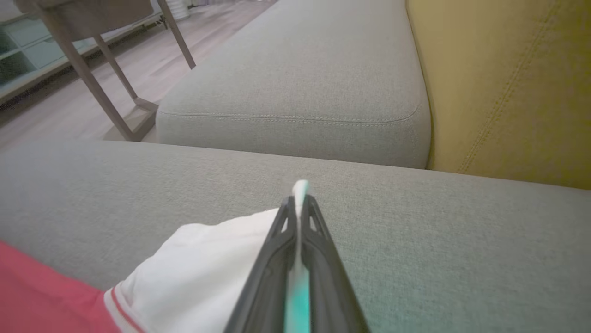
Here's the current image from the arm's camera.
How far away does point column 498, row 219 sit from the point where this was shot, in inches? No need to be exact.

7 inches

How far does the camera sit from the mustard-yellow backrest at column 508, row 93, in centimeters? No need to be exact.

24 centimeters

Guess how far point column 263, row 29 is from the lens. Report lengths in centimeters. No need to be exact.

63 centimeters

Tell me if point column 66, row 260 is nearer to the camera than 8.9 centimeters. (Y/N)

N

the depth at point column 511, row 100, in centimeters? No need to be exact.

24 centimeters

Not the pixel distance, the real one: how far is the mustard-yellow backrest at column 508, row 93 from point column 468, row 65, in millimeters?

78 millimeters

